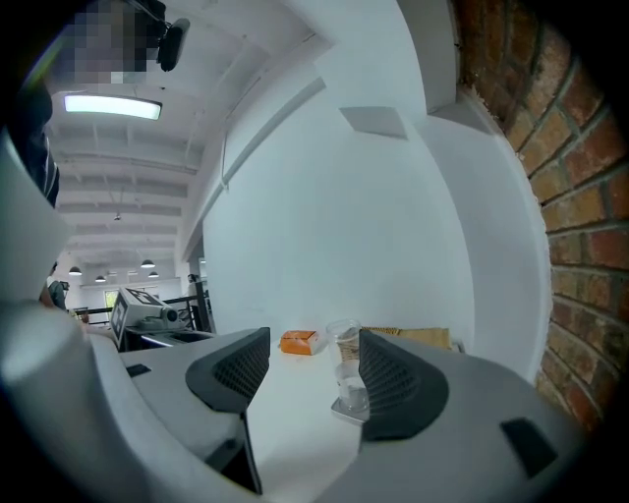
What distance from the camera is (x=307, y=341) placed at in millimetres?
534

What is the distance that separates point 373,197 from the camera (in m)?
0.489

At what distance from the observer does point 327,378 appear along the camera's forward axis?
367 millimetres

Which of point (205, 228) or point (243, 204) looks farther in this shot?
point (205, 228)

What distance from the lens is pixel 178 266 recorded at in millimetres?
3939

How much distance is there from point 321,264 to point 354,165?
0.425m

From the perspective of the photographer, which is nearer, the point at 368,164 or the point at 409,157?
the point at 409,157

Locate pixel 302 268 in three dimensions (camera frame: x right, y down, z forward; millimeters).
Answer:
(-62, 76, 689)

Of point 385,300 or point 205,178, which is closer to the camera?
point 385,300

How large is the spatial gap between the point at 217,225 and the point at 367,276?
5.096 ft

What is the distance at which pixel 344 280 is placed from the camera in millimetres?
561

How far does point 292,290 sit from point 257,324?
493mm

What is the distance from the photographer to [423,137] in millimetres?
263

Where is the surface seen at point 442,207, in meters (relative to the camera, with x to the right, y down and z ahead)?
(0.377, -0.133, 0.351)

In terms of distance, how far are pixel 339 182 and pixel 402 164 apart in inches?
9.74

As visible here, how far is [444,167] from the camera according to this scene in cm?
24.4

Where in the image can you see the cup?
[346,366]

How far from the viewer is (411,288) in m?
0.415
